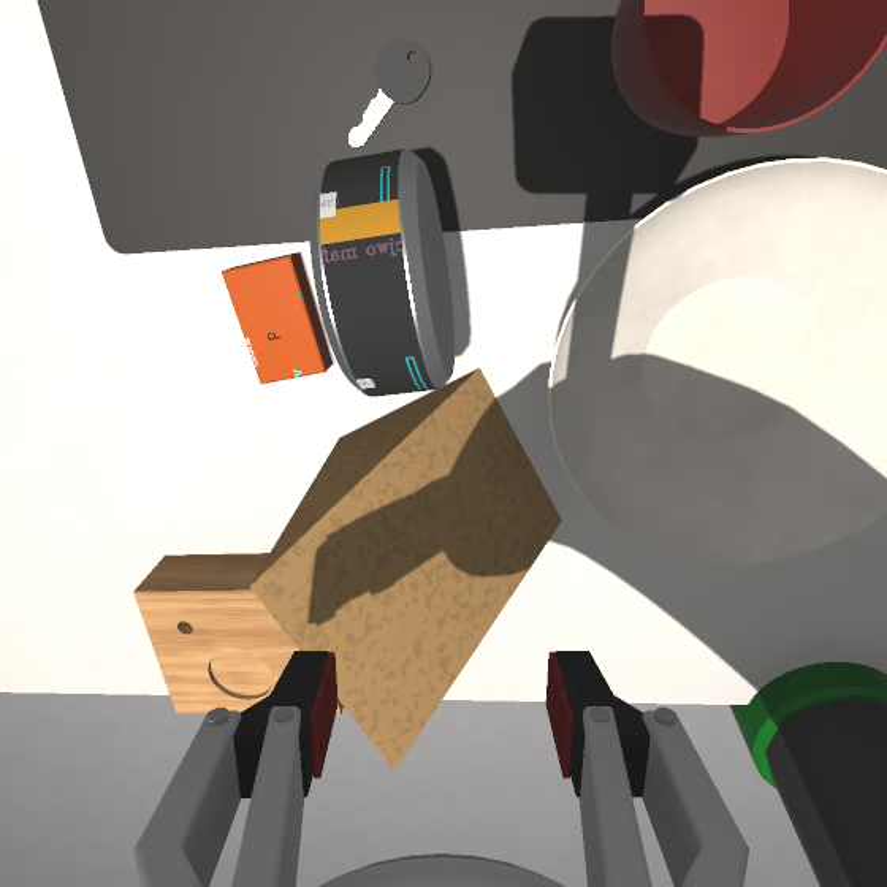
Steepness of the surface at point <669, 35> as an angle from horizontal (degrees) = 0
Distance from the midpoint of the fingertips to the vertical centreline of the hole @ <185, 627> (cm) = 17.2
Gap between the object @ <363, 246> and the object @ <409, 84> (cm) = 2.0
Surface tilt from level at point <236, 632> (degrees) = 0
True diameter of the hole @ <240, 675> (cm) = 3.6
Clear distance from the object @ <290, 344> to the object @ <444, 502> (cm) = 3.4
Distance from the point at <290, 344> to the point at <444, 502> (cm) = 9.8
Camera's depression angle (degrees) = 65
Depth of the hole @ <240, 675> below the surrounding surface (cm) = 0.3
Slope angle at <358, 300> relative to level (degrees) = 2
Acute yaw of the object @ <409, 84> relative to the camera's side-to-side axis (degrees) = 49
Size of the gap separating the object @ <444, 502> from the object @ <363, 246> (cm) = 1.7
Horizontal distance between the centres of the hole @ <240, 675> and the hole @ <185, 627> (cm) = 4.0
